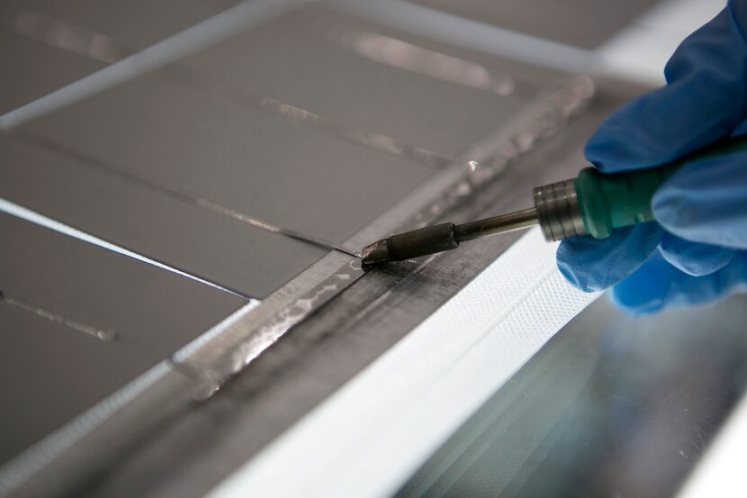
[INFO] the metal iron shaft at column 450, row 234 max extent: 0.060 meters.
[INFO] width (the knurled metal ferrule): 0.015 meters.
